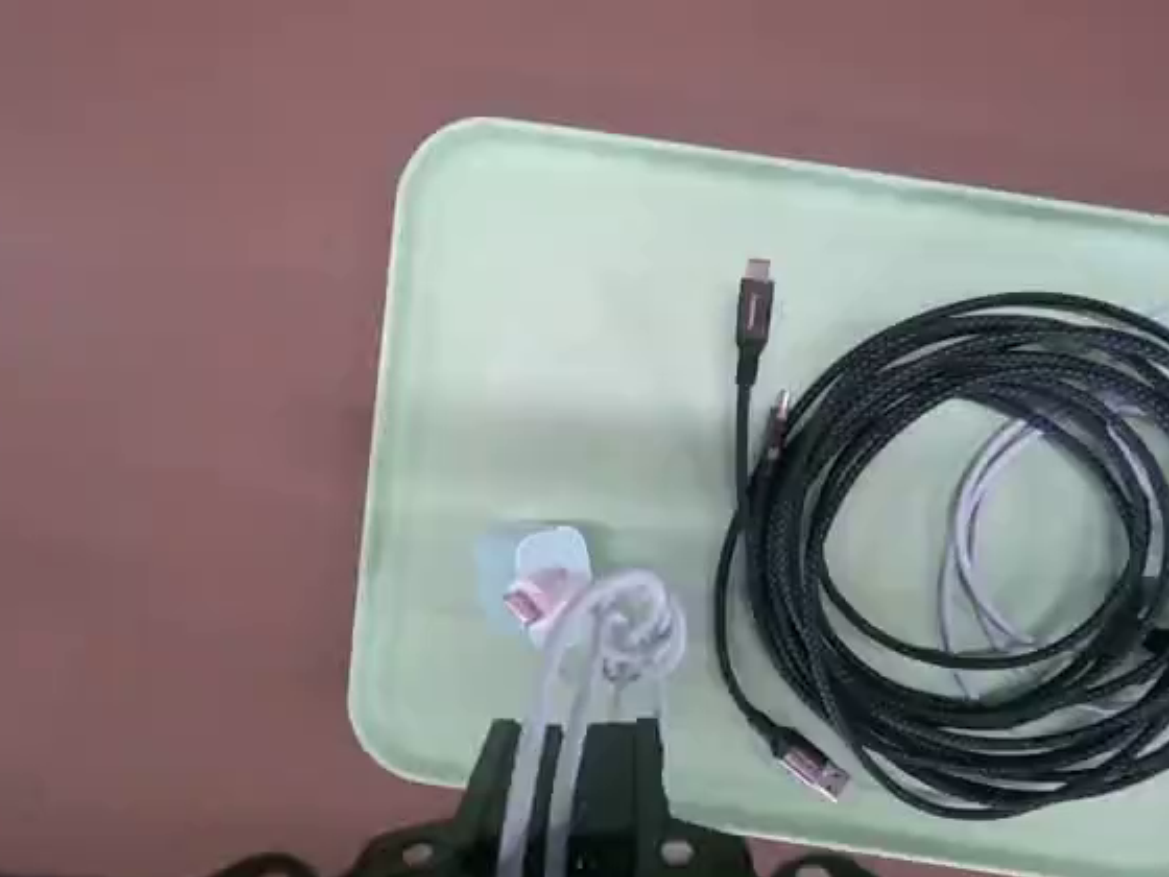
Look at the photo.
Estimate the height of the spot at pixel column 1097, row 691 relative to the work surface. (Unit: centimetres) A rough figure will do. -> 2 centimetres.
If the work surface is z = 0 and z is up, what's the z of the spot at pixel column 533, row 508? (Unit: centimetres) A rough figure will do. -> 0 centimetres.
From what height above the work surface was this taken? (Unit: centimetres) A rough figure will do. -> 32 centimetres.
